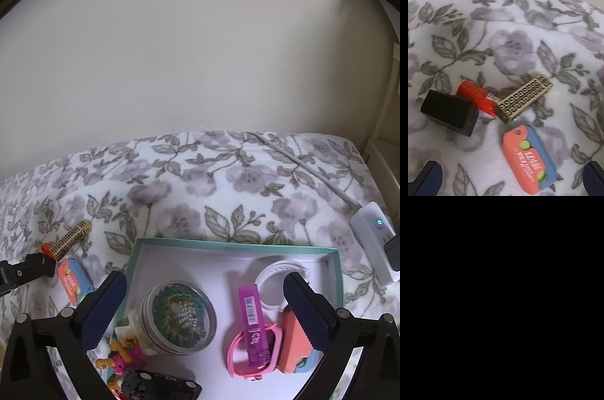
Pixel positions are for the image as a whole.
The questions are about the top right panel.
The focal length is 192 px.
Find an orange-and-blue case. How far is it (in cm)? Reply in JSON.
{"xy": [528, 159], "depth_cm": 18.6}
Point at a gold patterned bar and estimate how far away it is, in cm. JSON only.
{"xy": [525, 97], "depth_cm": 20.1}
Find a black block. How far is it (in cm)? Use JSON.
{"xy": [450, 113], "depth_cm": 17.6}
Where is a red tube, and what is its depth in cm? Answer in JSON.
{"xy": [477, 97], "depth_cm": 19.9}
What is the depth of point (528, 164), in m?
0.185
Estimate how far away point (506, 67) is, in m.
0.240
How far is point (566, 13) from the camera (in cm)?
28.7
